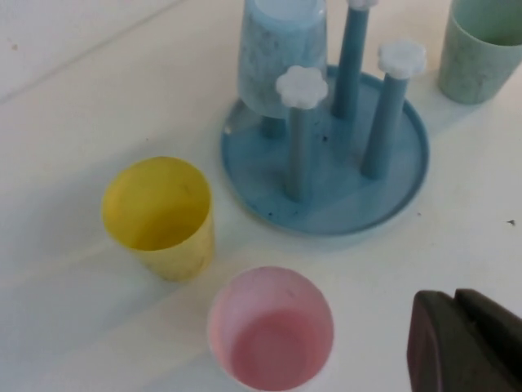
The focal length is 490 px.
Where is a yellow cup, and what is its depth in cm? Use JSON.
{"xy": [157, 206], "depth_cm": 39.8}
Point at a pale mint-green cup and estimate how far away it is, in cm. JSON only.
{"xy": [492, 33], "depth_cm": 46.2}
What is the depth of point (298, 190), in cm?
42.5
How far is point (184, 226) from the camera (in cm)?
42.1
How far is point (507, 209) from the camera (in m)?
0.424
